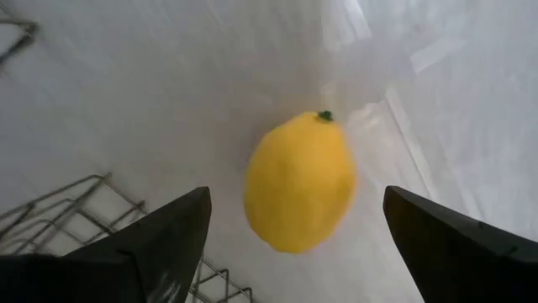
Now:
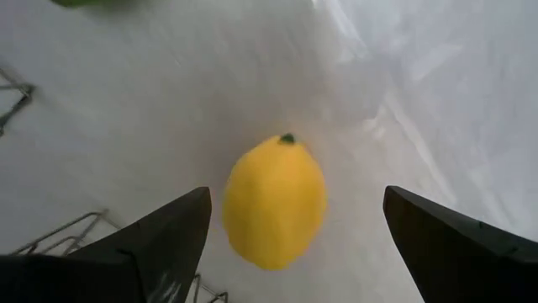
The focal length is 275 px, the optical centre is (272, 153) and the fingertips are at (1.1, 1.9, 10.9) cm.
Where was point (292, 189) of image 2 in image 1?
[329, 172]
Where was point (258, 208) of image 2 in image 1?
[290, 190]
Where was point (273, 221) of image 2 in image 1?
[307, 206]
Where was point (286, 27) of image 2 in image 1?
out of view
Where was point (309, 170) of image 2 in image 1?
[347, 152]
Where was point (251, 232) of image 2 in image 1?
[282, 215]
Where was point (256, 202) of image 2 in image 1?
[289, 183]
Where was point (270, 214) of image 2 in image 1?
[303, 197]
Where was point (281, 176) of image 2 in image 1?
[318, 156]
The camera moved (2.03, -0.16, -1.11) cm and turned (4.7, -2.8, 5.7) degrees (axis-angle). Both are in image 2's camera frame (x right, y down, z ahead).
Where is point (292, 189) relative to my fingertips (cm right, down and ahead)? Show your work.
Match in image 1: (329, 172)
Lens distortion: small
With the camera's turn undone = (329, 172) rotated by (-4.7, 2.8, -5.7) degrees = (346, 189)
Disparity in x = 346 - 292 = 54 px
Pixels from centre = 346 - 272 = 74 px
Depth = (focal length * move right - pixels from centre * move ahead) / disparity = (275 * 2.03 - 74 * (-1.11)) / 54 = (558.25 - (-82.14)) / 54 = 640.39 / 54 = 11.9 cm
Right of the camera = (x - centre x) * depth / focal length = (292 - 272) * 11.9 / 275 = 0.9 cm
Down from the camera = (y - centre y) * depth / focal length = (189 - 153) * 11.9 / 275 = 1.6 cm
From the fingertips = (right, down, depth) - fingertips = (0.9, 1.6, 11.9) - (1.1, 1.9, 10.9) = (-0.2, -0.3, 1.0) cm
Would closing now pinch that exact spot? maybe
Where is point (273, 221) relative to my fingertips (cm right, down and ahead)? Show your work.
Match in image 1: (307, 206)
Lens distortion: small
With the camera's turn undone = (307, 206) rotated by (-4.7, 2.8, -5.7) degrees = (328, 226)
Disparity in x = 328 - 273 = 55 px
Pixels from centre = 328 - 272 = 56 px
Depth = (focal length * move right - pixels from centre * move ahead) / disparity = (275 * 2.03 - 56 * (-1.11)) / 55 = (558.25 - (-62.16)) / 55 = 620.41 / 55 = 11.3 cm
Right of the camera = (x - centre x) * depth / focal length = (273 - 272) * 11.3 / 275 = 0.0 cm
Down from the camera = (y - centre y) * depth / focal length = (221 - 153) * 11.3 / 275 = 2.8 cm
From the fingertips = (right, down, depth) - fingertips = (0.0, 2.8, 11.3) - (1.1, 1.9, 10.9) = (-1.1, 0.9, 0.4) cm
Would closing now pinch that exact spot? maybe
